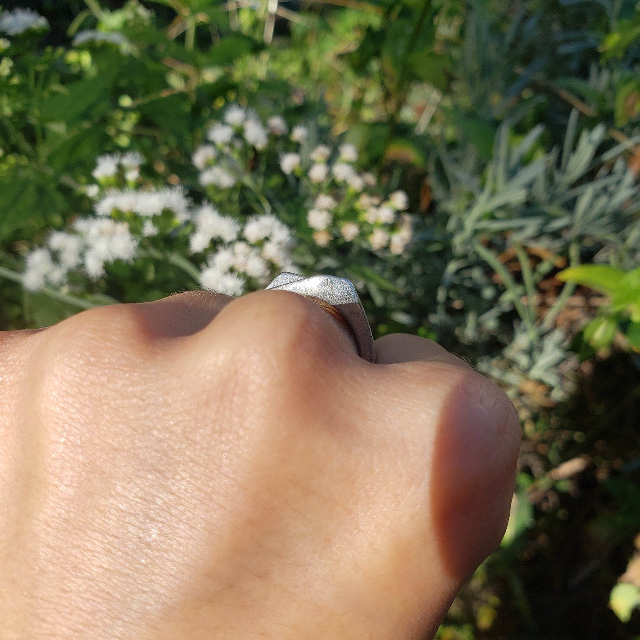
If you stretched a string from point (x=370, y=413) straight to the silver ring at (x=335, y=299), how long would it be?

Approximately 27 millimetres.

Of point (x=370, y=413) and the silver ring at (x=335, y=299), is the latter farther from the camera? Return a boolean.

true

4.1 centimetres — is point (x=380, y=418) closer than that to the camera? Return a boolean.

false

